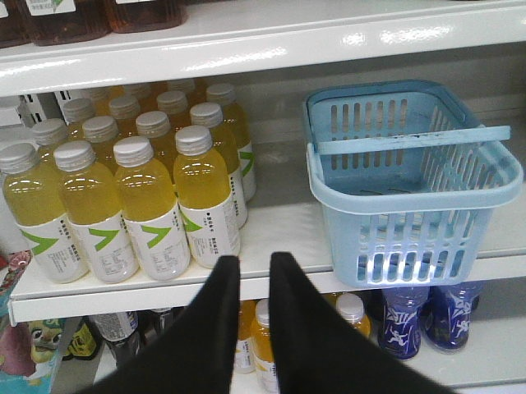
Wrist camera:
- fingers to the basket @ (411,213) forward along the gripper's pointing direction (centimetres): 24.7
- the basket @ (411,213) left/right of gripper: right
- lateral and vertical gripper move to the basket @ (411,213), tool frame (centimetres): 15.6 right / 10.0 down
